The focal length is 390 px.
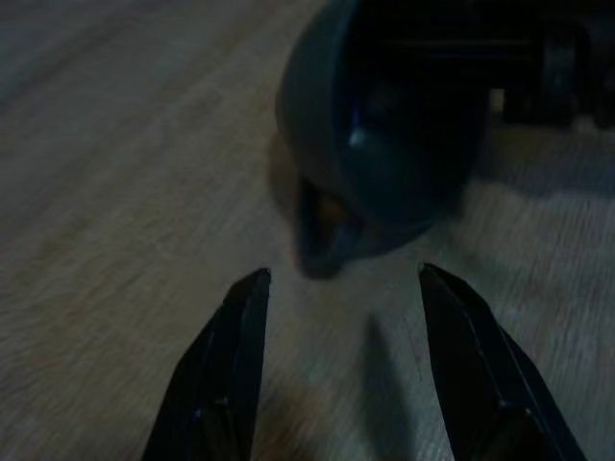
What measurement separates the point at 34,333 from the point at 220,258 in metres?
0.080

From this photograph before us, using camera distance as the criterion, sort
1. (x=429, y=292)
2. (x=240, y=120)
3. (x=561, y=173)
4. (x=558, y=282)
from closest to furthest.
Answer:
1. (x=429, y=292)
2. (x=558, y=282)
3. (x=561, y=173)
4. (x=240, y=120)

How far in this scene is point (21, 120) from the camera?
0.758ft

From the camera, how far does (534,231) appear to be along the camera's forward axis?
0.175 metres

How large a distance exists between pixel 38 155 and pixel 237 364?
0.682 feet

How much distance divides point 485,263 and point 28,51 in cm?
32.5

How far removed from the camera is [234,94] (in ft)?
0.784

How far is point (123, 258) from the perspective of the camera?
17.6 centimetres

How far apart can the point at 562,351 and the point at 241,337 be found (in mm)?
130

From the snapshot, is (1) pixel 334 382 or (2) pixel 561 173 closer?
(1) pixel 334 382

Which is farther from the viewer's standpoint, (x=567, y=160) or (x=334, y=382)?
(x=567, y=160)

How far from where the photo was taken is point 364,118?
18.5 cm

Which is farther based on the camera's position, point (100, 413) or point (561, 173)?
point (561, 173)

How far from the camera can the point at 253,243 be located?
17.8cm

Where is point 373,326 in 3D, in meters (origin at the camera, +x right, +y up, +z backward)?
(0.025, -0.038, -0.155)

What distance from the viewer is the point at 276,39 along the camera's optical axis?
10.70 inches

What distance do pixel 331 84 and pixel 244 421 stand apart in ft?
0.301

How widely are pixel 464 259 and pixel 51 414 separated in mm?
173

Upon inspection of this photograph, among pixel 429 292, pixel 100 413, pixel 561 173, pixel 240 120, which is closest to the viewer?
pixel 429 292

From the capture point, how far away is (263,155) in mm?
210

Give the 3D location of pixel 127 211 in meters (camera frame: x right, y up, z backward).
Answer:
(-0.090, 0.009, -0.191)

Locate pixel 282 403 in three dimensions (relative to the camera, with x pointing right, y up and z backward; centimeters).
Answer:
(-1.0, -6.3, -13.9)

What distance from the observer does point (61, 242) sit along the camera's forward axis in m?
0.183
